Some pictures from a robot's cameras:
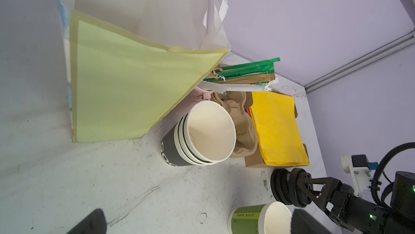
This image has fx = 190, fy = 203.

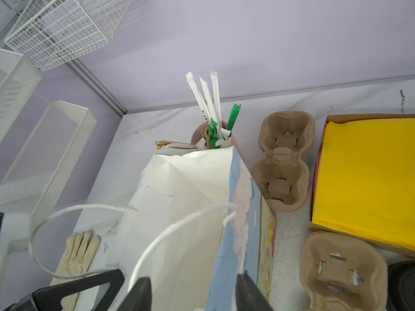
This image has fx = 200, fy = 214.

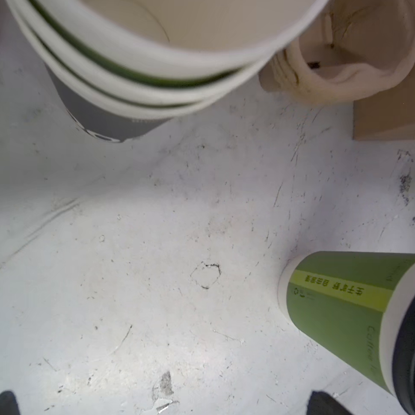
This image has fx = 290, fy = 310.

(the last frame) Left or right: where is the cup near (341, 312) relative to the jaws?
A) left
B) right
B
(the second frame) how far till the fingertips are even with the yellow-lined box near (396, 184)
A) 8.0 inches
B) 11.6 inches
A
